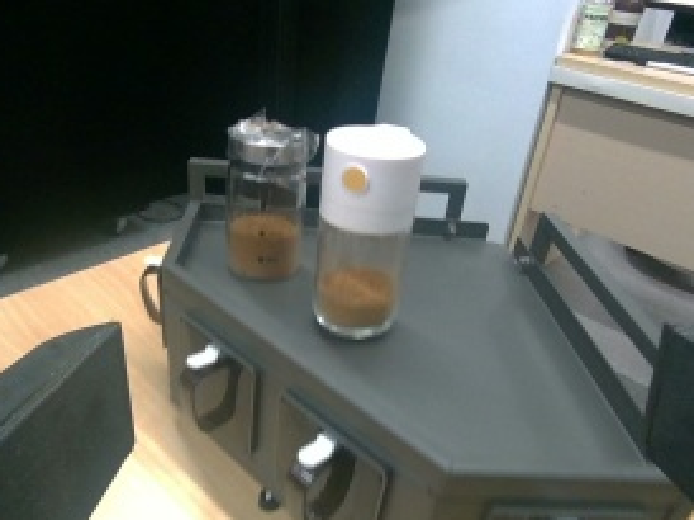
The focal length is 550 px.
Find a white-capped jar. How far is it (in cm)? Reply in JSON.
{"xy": [373, 153], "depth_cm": 30.8}
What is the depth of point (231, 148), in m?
0.393
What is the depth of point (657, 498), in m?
0.270
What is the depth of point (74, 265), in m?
1.805
